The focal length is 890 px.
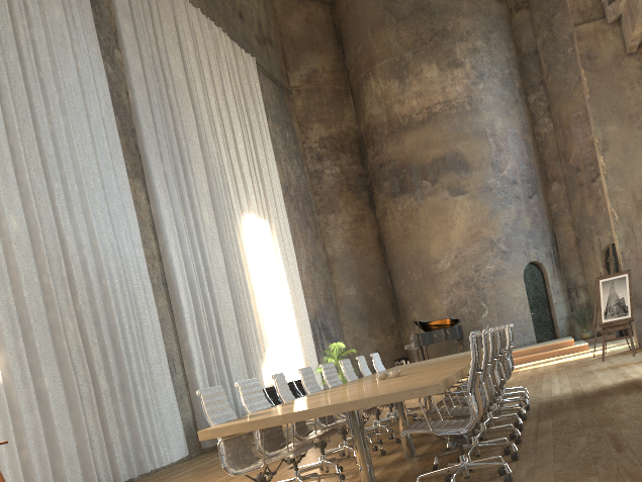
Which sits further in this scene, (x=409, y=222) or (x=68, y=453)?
(x=409, y=222)

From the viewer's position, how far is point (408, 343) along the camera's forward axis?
2625 centimetres

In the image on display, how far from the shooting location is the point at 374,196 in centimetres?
2719

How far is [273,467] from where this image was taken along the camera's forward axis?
9.73m

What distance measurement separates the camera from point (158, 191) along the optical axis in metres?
14.8

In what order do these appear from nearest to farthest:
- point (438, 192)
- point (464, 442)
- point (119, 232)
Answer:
point (464, 442) < point (119, 232) < point (438, 192)

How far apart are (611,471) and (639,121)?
45.0 feet

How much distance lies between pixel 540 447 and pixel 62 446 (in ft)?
18.5

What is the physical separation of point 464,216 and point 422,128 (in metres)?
2.73

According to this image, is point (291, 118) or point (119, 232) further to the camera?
point (291, 118)

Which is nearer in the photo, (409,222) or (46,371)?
(46,371)

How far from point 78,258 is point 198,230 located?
14.5ft

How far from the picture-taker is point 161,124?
15569 mm

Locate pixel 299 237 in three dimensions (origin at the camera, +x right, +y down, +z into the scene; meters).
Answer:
(-0.55, -0.06, 23.52)

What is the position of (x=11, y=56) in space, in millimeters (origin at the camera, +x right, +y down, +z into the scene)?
(-3775, -2216, 11508)

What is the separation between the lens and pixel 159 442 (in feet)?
40.6

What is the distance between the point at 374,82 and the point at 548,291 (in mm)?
7757

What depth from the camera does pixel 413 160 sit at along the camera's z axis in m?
25.5

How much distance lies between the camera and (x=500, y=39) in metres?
26.1

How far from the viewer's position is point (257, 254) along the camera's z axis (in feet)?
62.5

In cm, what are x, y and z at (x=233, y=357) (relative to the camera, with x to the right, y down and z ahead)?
(-160, 211, 1611)

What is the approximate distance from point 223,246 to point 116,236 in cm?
442

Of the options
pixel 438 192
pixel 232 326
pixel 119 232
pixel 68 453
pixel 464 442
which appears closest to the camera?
pixel 464 442
